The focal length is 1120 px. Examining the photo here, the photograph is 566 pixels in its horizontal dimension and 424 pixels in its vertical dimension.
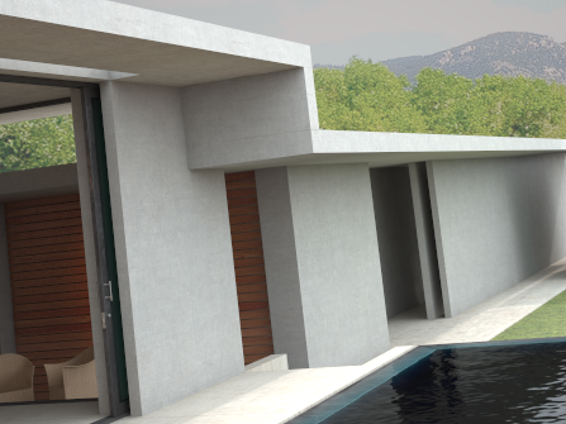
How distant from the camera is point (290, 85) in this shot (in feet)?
38.9

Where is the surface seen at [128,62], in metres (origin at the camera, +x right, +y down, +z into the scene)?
(-1.39, -1.34, 10.00)

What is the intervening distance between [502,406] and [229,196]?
6845 millimetres

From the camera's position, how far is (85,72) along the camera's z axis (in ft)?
35.0

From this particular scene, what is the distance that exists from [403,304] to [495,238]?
10.7ft

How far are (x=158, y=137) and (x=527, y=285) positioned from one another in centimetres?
1611

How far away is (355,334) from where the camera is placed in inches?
653

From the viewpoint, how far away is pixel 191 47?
31.2 ft

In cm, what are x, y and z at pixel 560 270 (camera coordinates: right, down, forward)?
(718, 149, 2912)

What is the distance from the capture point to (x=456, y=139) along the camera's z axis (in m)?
17.3

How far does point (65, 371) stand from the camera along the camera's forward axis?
14596 mm

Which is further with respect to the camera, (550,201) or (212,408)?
(550,201)

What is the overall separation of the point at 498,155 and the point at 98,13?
1688cm

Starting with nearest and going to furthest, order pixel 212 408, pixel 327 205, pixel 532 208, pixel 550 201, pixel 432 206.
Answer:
pixel 212 408 → pixel 327 205 → pixel 432 206 → pixel 532 208 → pixel 550 201

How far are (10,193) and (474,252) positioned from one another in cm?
1248

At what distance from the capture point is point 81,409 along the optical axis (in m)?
11.8

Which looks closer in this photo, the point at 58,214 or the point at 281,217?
the point at 281,217

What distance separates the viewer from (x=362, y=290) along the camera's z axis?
56.1ft

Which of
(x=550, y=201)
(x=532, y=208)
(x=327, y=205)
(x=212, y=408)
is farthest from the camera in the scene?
(x=550, y=201)

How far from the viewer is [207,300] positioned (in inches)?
493

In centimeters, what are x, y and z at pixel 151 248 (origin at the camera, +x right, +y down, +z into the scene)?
(-133, 36, 1153)

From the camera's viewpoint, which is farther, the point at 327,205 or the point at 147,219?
the point at 327,205

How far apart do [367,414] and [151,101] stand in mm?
4068
